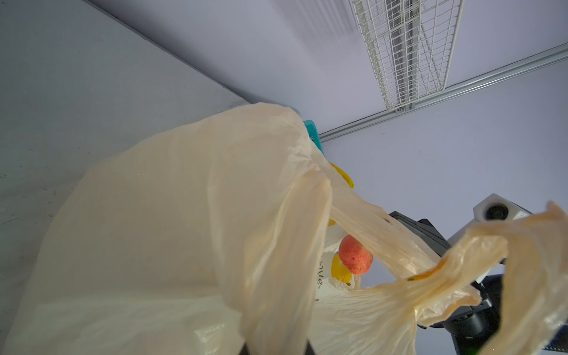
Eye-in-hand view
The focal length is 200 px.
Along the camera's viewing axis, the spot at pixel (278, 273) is 3.3 in out.
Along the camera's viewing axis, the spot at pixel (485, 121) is 24.5 in out.
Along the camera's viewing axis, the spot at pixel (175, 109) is 14.1 in out.
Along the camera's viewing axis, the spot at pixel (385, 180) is 30.0 in out.
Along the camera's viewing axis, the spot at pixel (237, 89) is 20.7 in out.
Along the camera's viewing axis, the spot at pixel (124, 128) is 11.2 in out.
